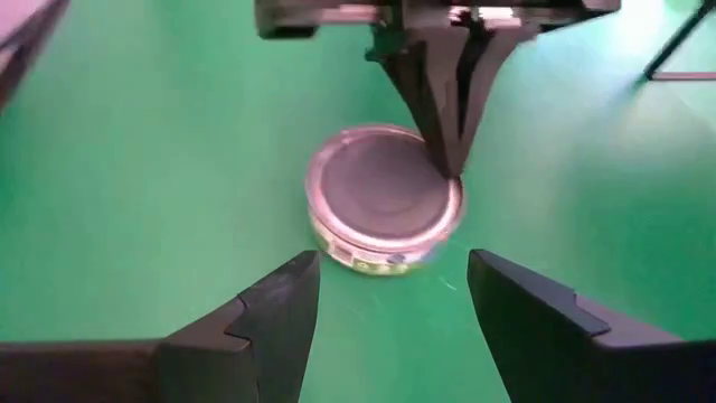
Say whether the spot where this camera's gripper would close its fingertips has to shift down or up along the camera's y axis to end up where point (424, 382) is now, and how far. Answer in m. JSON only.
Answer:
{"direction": "down", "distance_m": 0.066}

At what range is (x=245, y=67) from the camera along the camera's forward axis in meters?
0.285

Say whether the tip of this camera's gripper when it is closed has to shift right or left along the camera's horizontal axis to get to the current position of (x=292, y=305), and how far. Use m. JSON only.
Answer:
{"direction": "left", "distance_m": 0.027}

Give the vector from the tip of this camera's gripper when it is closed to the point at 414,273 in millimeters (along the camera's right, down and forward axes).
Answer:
(16, 20, 91)

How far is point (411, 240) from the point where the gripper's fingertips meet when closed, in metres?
0.061

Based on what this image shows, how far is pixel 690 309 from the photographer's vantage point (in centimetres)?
20.9

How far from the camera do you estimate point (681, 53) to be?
383mm

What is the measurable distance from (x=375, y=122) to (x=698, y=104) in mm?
309

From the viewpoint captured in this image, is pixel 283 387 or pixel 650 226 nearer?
pixel 283 387

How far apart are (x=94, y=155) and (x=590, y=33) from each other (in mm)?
464

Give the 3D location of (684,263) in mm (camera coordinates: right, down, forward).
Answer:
(200, 38, 227)

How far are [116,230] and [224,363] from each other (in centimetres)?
18.6

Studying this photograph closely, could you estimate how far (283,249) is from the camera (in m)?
0.199

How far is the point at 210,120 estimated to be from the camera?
24.9cm

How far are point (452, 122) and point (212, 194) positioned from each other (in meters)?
0.143

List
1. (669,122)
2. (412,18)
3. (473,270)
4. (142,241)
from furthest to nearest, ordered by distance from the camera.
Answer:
1. (669,122)
2. (142,241)
3. (412,18)
4. (473,270)

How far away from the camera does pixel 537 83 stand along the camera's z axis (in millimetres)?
319

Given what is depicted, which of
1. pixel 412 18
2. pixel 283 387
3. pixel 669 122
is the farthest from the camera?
pixel 669 122

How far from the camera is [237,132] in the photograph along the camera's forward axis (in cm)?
24.4

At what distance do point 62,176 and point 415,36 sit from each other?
0.702 ft

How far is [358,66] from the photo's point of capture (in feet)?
0.988

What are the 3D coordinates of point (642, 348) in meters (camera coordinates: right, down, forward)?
(0.037, 0.020, 0.048)

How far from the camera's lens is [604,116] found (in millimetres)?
303

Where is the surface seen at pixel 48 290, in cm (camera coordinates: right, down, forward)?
(-15.4, 4.2, 17.3)

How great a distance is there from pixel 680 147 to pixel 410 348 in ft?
0.940

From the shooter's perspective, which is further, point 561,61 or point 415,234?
point 561,61

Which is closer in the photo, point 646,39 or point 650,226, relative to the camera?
point 650,226
